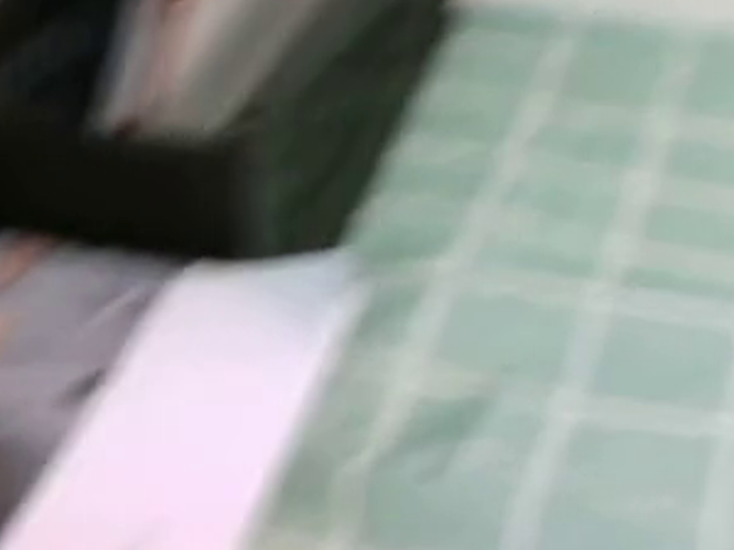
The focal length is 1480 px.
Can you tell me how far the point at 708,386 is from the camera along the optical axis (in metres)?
0.379

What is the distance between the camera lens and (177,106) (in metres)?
0.395

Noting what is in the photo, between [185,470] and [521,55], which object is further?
[521,55]

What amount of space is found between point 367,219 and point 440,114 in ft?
0.214

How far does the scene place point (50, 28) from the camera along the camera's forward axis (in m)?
0.440

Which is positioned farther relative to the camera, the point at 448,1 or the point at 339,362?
the point at 448,1

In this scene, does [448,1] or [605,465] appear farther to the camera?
[448,1]

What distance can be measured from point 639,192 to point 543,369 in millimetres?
92

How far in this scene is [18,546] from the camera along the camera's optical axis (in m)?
0.276

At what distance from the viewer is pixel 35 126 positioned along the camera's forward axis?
33.6 cm

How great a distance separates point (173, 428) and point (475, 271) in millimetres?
142

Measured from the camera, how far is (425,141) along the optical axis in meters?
0.476

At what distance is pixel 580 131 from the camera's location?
1.577 feet

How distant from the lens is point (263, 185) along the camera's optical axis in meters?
0.344

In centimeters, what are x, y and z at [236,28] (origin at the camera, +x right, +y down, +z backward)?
(-3.5, -6.7, -40.1)

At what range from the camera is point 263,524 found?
34.0 cm

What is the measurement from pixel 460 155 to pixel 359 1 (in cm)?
6.5

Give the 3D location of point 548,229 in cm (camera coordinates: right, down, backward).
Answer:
(5.4, -1.3, -43.6)

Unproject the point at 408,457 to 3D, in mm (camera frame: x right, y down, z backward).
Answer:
(10, 44, -357)

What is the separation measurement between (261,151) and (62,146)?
44mm

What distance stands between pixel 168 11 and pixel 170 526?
14.0cm
